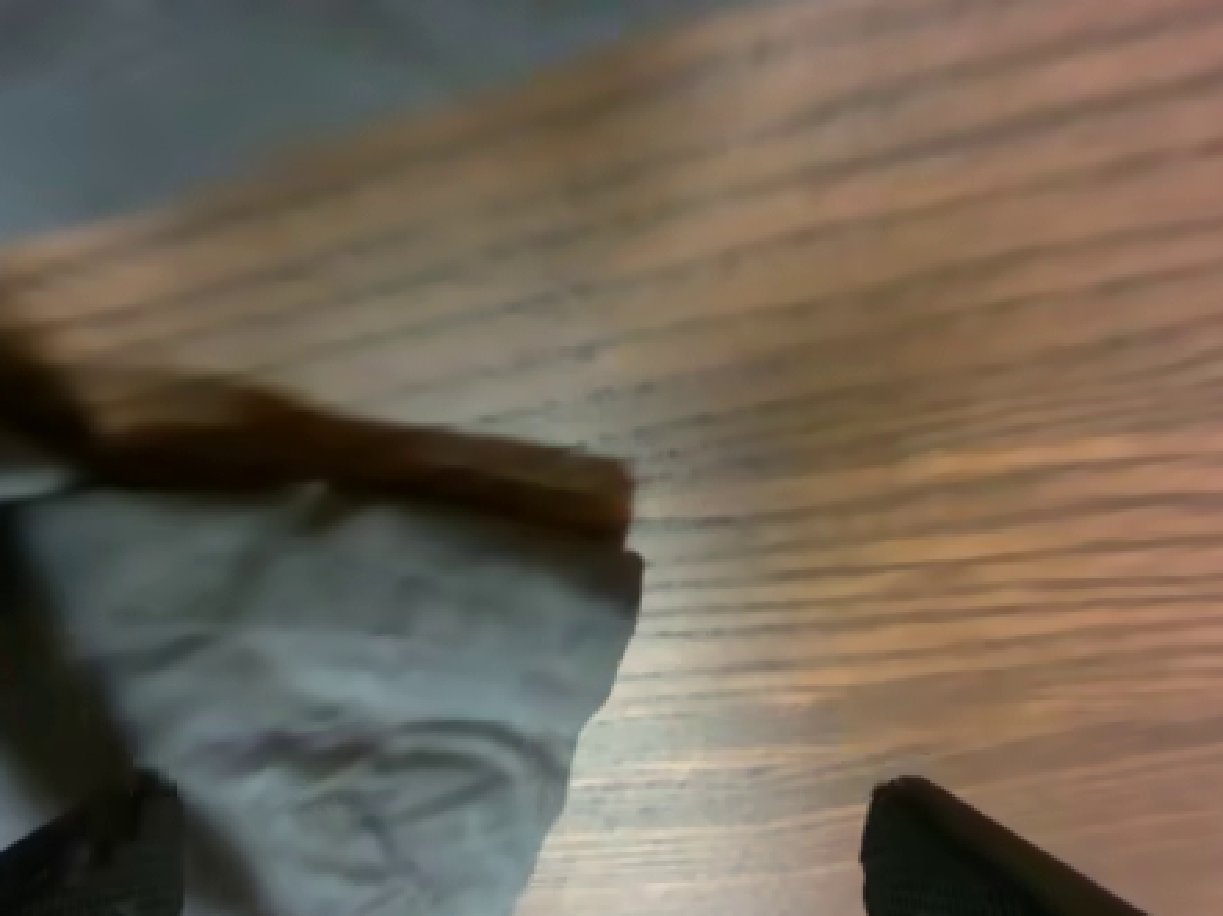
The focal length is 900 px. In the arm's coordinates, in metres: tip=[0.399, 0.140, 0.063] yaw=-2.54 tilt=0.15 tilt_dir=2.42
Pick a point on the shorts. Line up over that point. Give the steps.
Shorts: pixel (338, 704)
Spot straight below the gripper: (510, 485)
Offset right in the picture ≈ -0.032 m
Offset up in the picture ≈ -0.040 m
Picture right, in the arm's axes = (cos(yaw), sin(yaw)) = (cos(-2.54), sin(-2.54)) = (-0.824, -0.566)
Picture up, in the arm's axes = (-sin(yaw), cos(yaw)) = (0.566, -0.824)
Move = offset right × picture right + offset up × picture up = -0.032 × (-0.824, -0.566) + (-0.040) × (0.566, -0.824) = (0.004, 0.051) m
Goal = tip + move = (0.399, 0.140) + (0.004, 0.051) = (0.403, 0.191) m
Distance to move = √(0.004² + 0.051²) = 0.051 m
Lined up already (within 0.02 m)? 0.051 ≥ 0.02, so no
